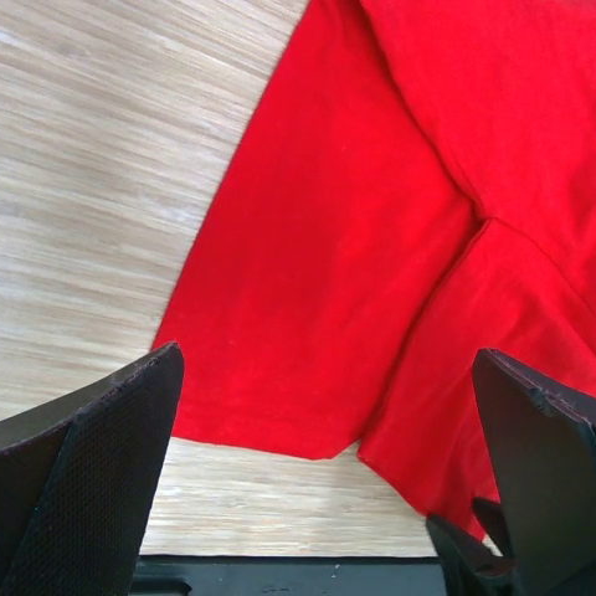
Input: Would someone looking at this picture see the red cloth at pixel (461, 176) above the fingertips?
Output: Yes.
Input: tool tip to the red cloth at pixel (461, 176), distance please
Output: 16.8 centimeters in a straight line.
